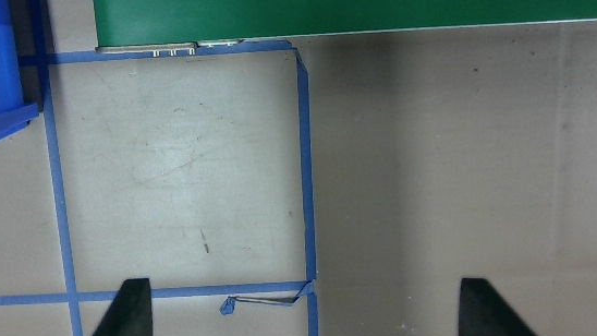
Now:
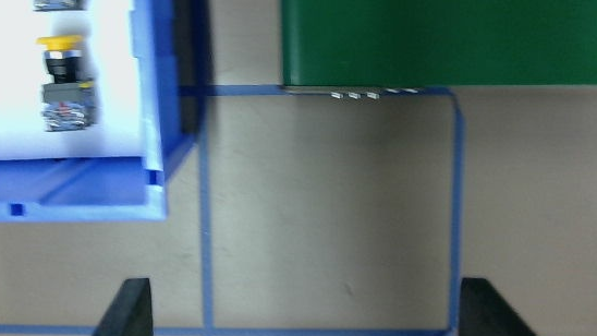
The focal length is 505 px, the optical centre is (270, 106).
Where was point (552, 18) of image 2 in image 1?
out of view
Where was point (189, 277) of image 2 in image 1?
[48, 245]
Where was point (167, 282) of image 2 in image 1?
[27, 250]
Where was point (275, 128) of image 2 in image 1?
[119, 92]
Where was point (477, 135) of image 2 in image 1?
[320, 90]
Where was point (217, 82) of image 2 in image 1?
[58, 50]
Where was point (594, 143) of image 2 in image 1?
[436, 91]
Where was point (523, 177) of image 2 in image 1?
[369, 128]
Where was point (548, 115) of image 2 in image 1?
[388, 65]
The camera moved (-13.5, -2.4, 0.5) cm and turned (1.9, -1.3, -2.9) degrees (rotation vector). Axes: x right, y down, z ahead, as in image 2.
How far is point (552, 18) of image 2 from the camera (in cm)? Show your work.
Match in image 1: out of view, so can't triangulate
Estimated depth ≈ 38.7 cm
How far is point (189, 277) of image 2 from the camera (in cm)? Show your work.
Match in image 1: (48, 245)
Lens distortion: small
Without the rotation = (48, 245) rotated by (-1.9, 1.3, 2.9) degrees = (52, 251)
Disparity in x = 52 - 189 = -137 px
Pixels from centre = 52 - 270 = -218 px
Depth = (focal length * move right - pixels from centre * move ahead) / disparity = (505 * (-13.5) - (-218) * 0.5) / (-137) = (-6817.5 - (-109)) / (-137) = -6708.5 / (-137) = 49.0 cm
